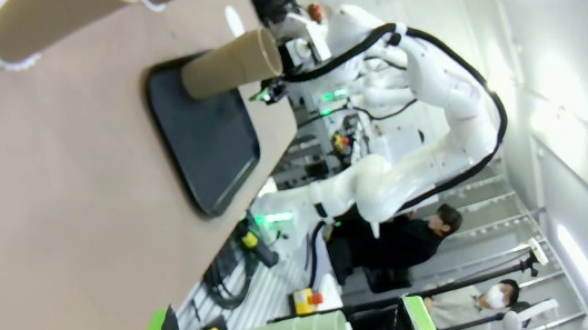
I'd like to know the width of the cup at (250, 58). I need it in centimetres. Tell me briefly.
That'd be about 7.0 cm.
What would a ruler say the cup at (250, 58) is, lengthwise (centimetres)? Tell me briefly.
Estimated 17.0 cm.
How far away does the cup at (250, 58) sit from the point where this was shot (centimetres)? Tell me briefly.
I'd say 62.2 cm.
